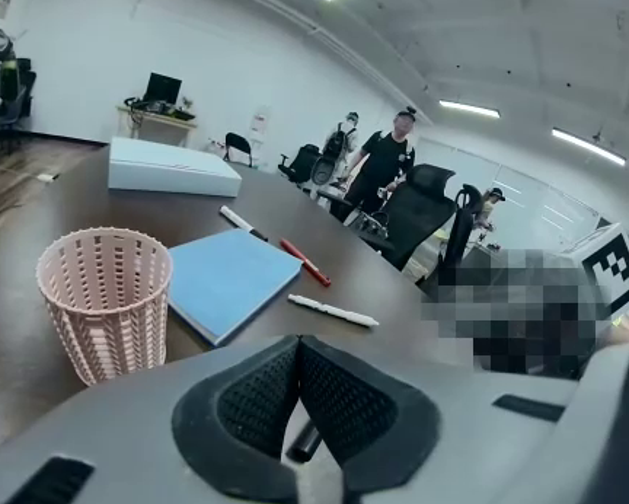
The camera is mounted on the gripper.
The depth at the spot at pixel column 211, row 297 is 0.8ft.
In the real scene, the spot at pixel column 310, row 50 and the spot at pixel column 280, row 150 are separated by 6.4ft, point to point.
Between the spot at pixel column 409, row 58 and the spot at pixel column 262, row 83, the one that comes first in depth is the spot at pixel column 262, row 83.
The distance from the camera to the spot at pixel column 294, row 83 comes out to 10.4ft.
